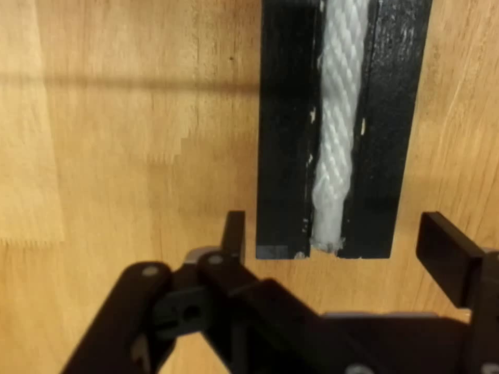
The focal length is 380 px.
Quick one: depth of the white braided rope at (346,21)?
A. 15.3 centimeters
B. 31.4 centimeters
A
